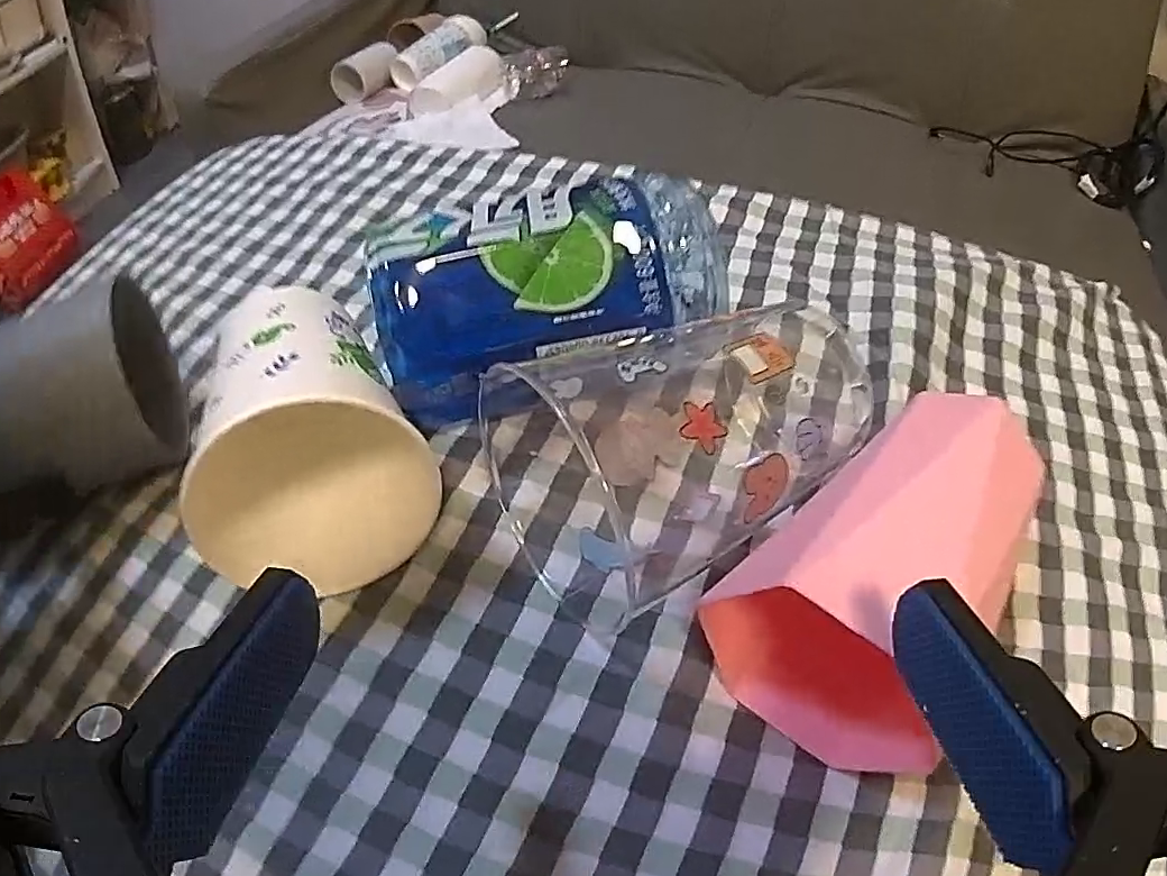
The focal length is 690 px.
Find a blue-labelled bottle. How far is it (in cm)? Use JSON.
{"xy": [543, 270], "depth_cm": 20.3}
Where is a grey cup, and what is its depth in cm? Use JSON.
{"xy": [70, 391], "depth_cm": 17.0}
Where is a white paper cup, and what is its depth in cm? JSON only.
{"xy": [306, 473], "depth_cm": 18.2}
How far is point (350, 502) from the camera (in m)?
0.191
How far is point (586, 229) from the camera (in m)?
0.205
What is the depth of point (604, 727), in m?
0.164
